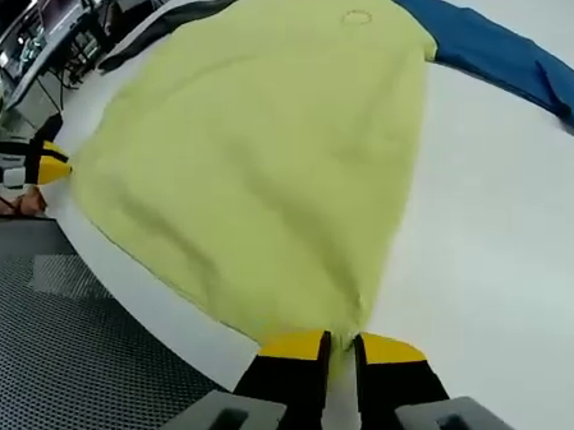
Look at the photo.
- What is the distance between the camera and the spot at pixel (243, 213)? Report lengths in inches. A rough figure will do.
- 6 in.
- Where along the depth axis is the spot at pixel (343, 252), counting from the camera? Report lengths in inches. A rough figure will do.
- 5 in.
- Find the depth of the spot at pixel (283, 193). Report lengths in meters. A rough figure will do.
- 0.15 m.
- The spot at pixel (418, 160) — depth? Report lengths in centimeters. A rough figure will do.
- 14 cm.
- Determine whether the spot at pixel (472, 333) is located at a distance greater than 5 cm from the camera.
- Yep.
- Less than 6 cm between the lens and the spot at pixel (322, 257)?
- Nope.
